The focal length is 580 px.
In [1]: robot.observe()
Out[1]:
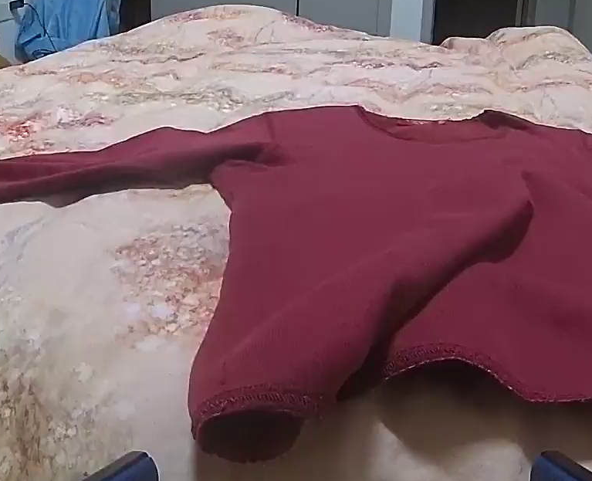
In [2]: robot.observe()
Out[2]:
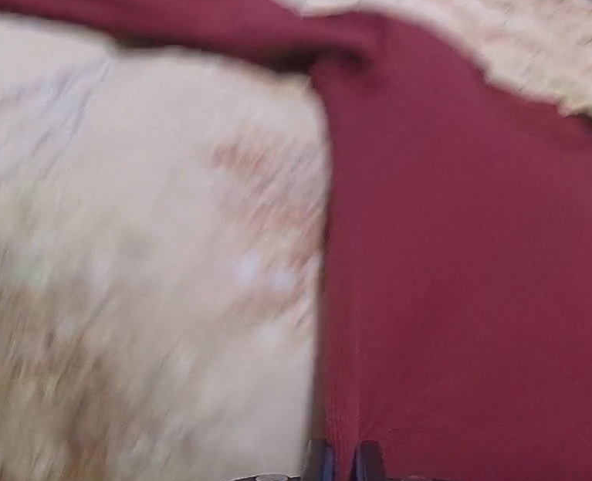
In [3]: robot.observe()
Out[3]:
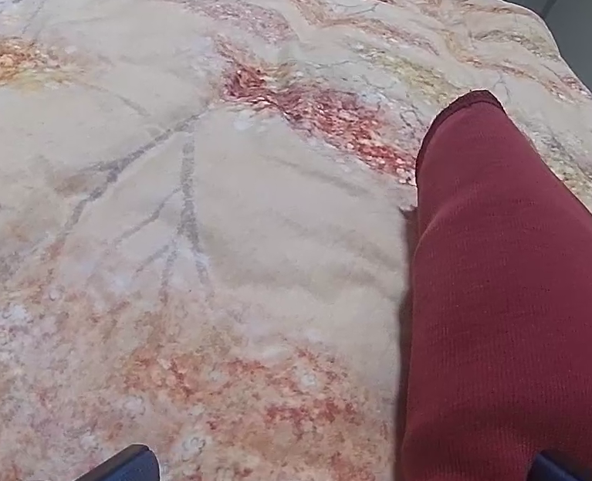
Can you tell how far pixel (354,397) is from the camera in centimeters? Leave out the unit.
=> 19.2
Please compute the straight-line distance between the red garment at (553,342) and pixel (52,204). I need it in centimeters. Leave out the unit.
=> 18.7
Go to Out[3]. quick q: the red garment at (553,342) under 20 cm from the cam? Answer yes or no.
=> Yes.
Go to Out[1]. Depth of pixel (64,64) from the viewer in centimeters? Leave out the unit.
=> 126.8
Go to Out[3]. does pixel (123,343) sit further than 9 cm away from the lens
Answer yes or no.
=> Yes.
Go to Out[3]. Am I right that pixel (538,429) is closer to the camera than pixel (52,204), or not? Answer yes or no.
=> Yes.
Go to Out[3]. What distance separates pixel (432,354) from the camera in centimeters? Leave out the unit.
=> 18.2
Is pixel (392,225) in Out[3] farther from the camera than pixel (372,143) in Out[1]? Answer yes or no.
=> No.
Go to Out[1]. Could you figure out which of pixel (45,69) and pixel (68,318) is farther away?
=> pixel (45,69)
